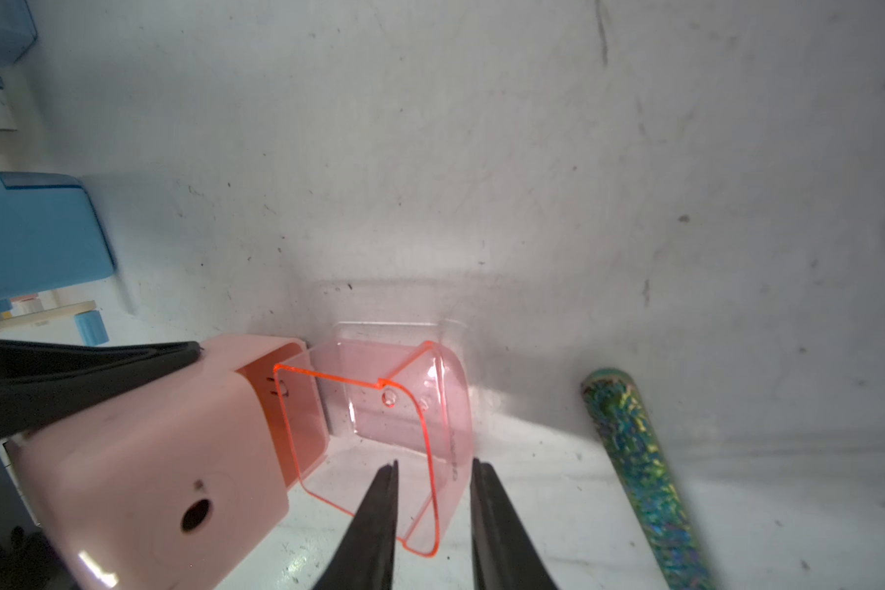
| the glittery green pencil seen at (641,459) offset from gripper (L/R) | right 2.3 in |
